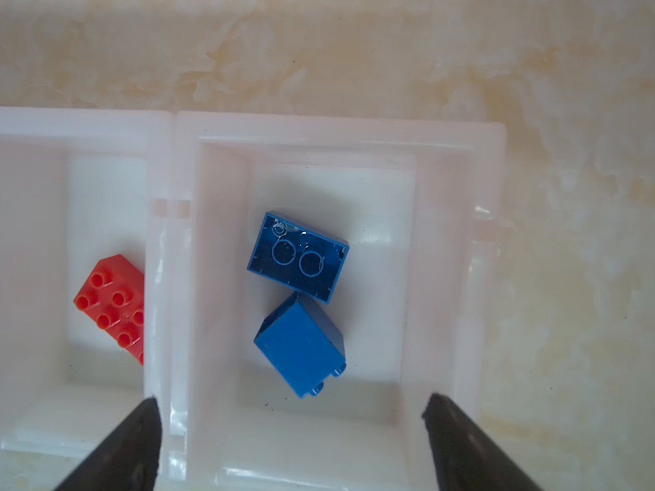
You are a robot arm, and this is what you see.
If I add a logo on one half, which half keeps it off the red lego at (109, 298), left or right?
Answer:
right
If a person has spotted the red lego at (109, 298), is looking leftward in the picture the right advice for finding the blue lego at (300, 257)?
Answer:
no
